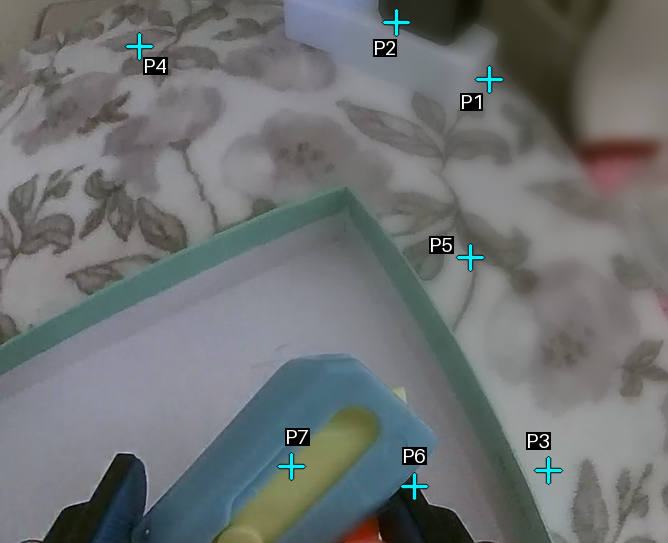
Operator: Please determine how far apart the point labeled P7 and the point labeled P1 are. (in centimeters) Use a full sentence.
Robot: The segment joining the point labeled P7 and the point labeled P1 has a length of 22.6cm.
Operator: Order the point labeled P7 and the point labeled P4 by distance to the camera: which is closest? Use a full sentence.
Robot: Of the point labeled P7 and the point labeled P4, the lower depth value goes to the point labeled P7.
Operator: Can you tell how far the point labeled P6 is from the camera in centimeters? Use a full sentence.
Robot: Along the camera's viewing axis, the point labeled P6 is 9.3cm out.
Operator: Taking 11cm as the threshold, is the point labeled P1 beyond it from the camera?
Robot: Yes
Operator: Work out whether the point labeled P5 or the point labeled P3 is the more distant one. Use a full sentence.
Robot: Comparing how far the point labeled P5 and the point labeled P3 are from the camera, the farther is the point labeled P5.
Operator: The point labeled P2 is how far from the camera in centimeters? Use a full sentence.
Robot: The point labeled P2 sits 20.7cm from the camera.
